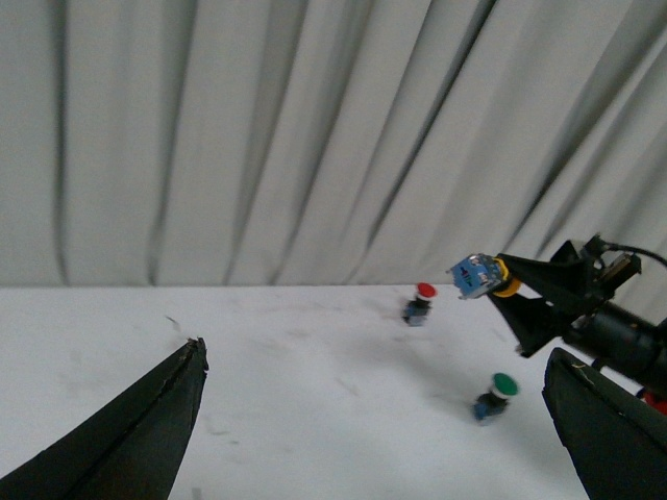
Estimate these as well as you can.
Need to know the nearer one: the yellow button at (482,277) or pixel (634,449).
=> Pixel (634,449)
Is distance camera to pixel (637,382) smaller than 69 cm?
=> Yes
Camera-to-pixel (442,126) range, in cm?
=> 63.7 cm
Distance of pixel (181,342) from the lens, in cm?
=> 57.0 cm
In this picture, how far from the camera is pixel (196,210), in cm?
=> 57.1 cm
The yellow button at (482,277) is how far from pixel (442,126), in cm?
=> 35.6 cm
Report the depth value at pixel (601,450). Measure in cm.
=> 8.1 cm
